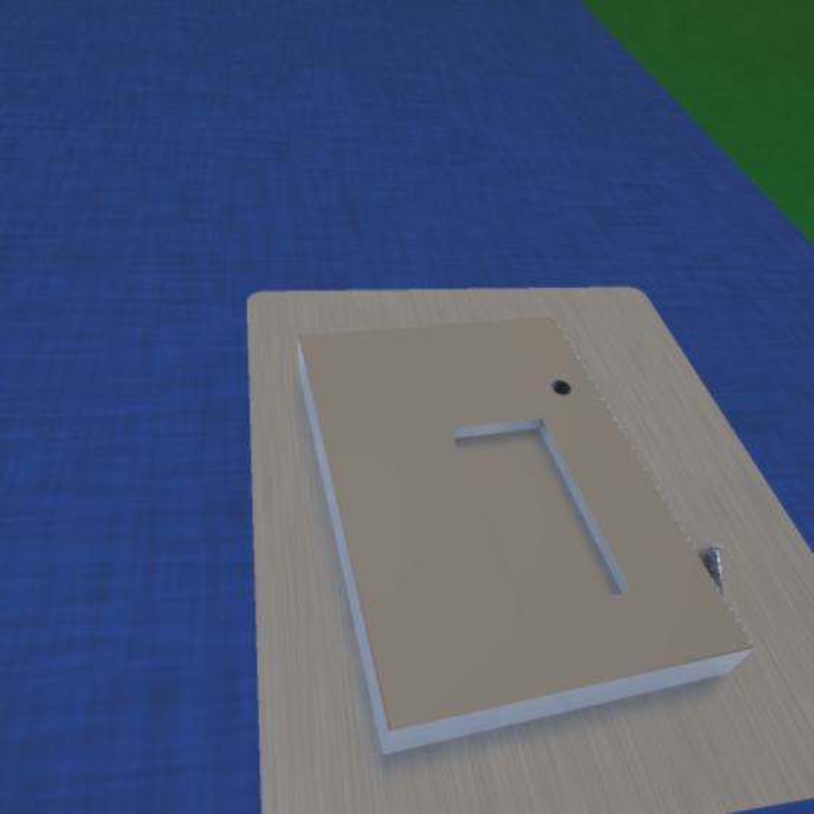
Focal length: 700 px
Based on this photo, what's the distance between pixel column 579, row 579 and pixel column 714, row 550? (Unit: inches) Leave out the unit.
2.5
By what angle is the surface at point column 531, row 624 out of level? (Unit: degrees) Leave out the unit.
0
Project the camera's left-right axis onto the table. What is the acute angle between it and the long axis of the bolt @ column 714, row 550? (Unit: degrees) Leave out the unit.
76
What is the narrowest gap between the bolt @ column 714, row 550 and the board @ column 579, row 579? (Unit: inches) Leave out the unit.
0.3
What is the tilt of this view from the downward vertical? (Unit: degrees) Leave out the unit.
44
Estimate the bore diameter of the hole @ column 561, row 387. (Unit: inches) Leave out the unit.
0.3
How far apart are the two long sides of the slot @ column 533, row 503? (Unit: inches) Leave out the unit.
1.6
